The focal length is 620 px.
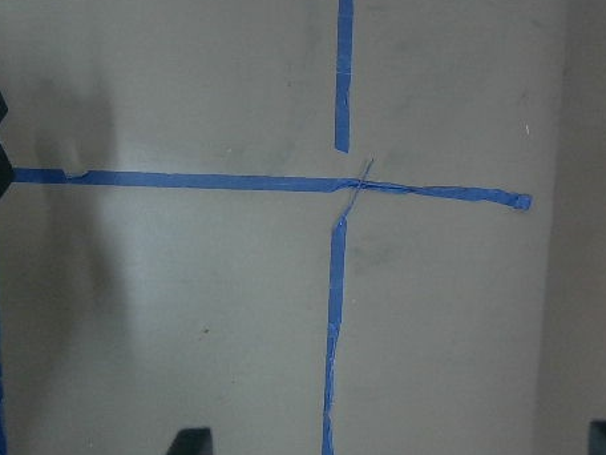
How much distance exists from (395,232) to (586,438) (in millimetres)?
220

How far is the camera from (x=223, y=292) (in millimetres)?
449

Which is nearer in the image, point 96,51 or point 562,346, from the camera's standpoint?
point 96,51

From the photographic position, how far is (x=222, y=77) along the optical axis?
1.376 ft

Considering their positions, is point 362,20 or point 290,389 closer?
point 362,20

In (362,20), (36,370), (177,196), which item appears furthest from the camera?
(36,370)

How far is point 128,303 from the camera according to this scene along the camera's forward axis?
17.88 inches

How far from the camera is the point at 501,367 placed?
0.452 meters

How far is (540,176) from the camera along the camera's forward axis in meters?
0.423

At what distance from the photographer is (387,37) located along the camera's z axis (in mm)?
409

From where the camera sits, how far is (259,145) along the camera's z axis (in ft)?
1.402

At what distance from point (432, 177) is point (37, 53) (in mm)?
278

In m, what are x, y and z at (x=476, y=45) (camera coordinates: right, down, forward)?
(0.117, -0.123, 0.408)

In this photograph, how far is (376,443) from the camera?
468 millimetres

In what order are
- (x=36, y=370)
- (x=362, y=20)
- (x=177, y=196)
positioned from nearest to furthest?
(x=362, y=20) < (x=177, y=196) < (x=36, y=370)

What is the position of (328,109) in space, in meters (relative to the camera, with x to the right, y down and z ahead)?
(0.018, -0.080, 0.420)

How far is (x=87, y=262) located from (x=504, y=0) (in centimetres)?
33.9

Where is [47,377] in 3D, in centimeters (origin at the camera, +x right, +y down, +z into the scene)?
(-18.6, 10.9, 46.8)

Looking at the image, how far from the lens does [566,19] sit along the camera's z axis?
15.80 inches

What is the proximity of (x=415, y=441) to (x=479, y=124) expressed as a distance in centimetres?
24.0

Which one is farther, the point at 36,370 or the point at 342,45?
the point at 36,370

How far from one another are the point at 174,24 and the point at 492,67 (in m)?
0.214

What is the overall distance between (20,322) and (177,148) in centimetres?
17.1
